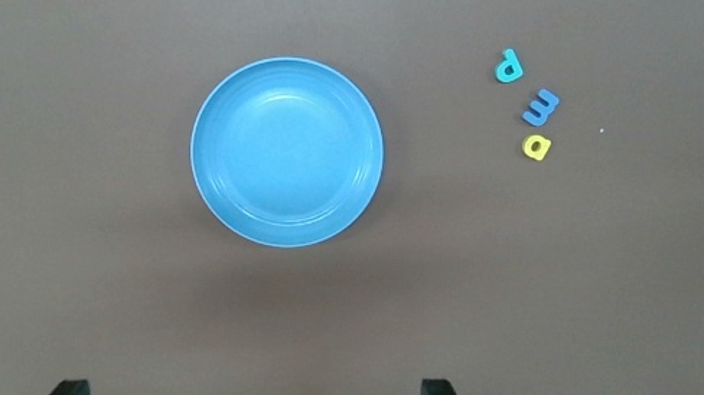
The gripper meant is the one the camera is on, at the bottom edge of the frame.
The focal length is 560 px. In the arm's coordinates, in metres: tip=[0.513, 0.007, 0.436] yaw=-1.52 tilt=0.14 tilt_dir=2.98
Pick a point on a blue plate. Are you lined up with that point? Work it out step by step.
Blue plate: pixel (286, 134)
Where the gripper would land: (295, 145)
Offset right in the image ≈ -0.009 m
Offset up in the image ≈ 0.011 m
Image right, in the arm's axes = (cos(yaw), sin(yaw)) = (cos(-1.52), sin(-1.52)) = (0.051, -0.999)
Image up, in the arm's axes = (-sin(yaw), cos(yaw)) = (0.999, 0.051)
Move = offset right · image right + offset up · image up = -0.009 · (0.051, -0.999) + 0.011 · (0.999, 0.051) = (0.011, 0.010) m
Goal = tip + move = (0.513, 0.007) + (0.011, 0.010) = (0.524, 0.017) m
Length of the move = √(0.011² + 0.010²) = 0.015 m
Lined up (within 0.02 m)? 0.015 < 0.02, so yes
